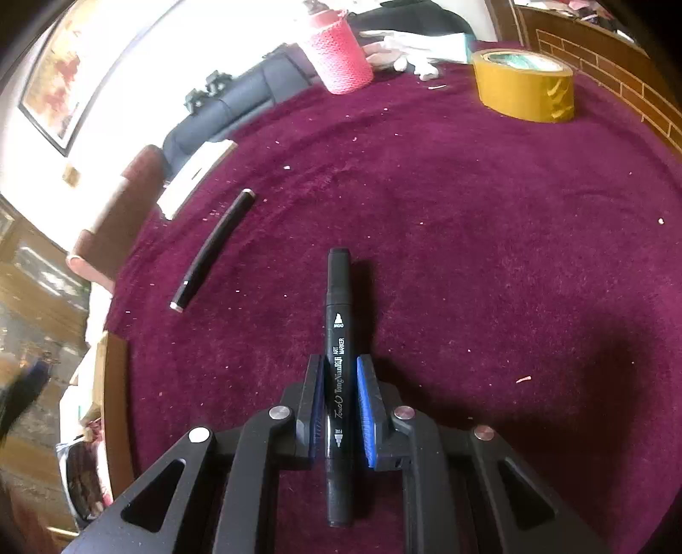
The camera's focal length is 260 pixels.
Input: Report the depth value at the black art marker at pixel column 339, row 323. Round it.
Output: approximately 0.12 metres
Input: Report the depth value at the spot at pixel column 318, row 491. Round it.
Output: approximately 0.11 metres
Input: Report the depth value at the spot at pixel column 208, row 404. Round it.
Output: approximately 0.16 metres
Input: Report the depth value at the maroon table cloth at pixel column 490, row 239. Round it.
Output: approximately 0.13 metres
